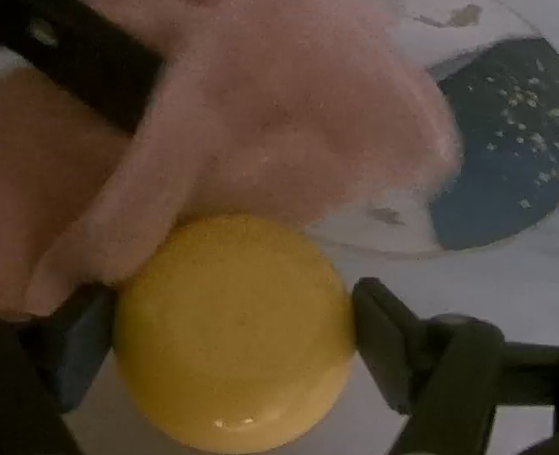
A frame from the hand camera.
Are the camera and the pink cloth near x=252, y=92 less than 300 mm apart?
yes
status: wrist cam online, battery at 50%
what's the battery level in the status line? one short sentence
The battery is at 50%.
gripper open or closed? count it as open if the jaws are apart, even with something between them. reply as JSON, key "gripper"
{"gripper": "open"}
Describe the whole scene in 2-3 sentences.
A glossy yellow round object sits between two dark jaws, over a pale surface. Something soft-looking and pink fills much of the upper left, with a black piece crossing the top left corner. At the upper right there is a dark blue patch with light specks.
The point near x=513, y=143 — depth? Roughly is fine.
332 mm
